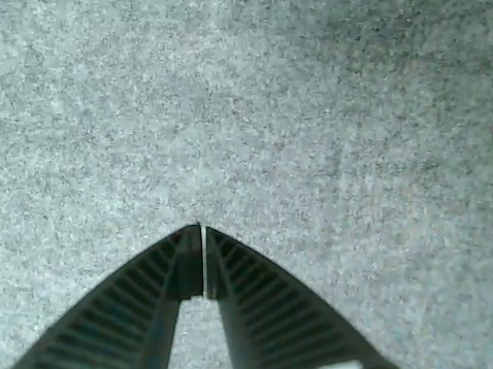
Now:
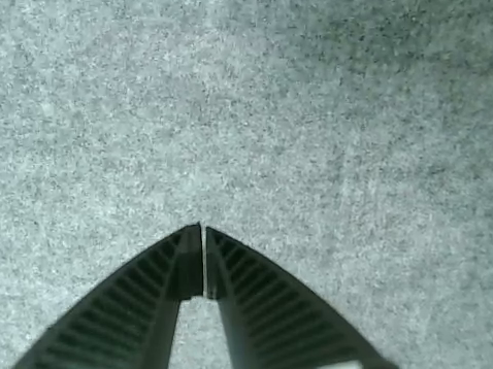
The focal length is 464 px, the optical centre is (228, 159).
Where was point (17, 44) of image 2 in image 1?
[28, 45]
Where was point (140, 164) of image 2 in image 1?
[146, 159]
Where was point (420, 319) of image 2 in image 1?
[415, 309]
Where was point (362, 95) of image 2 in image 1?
[359, 93]
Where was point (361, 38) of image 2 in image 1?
[358, 38]
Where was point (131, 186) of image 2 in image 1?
[137, 180]
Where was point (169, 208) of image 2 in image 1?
[174, 202]
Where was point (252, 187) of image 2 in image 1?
[253, 181]
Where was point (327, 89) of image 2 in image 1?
[325, 87]
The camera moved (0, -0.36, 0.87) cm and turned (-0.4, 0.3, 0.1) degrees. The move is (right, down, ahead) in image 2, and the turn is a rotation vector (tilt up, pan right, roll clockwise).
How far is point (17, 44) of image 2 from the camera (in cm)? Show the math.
Same point in image 1: (28, 45)
Lens distortion: small
Without the rotation = (28, 45) rotated by (0.4, -0.3, -0.1) degrees = (25, 42)
Parallax in x = 25 - 17 = 8 px, too small to triangulate
Estimated depth ≈ 21.3 cm
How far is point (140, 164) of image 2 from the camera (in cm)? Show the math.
Same point in image 1: (146, 159)
Lens distortion: small
Without the rotation = (146, 159) rotated by (0.4, -0.3, -0.1) degrees = (143, 156)
Parallax in y = 156 - 164 = -8 px, too small to triangulate
Estimated depth ≈ 22.1 cm
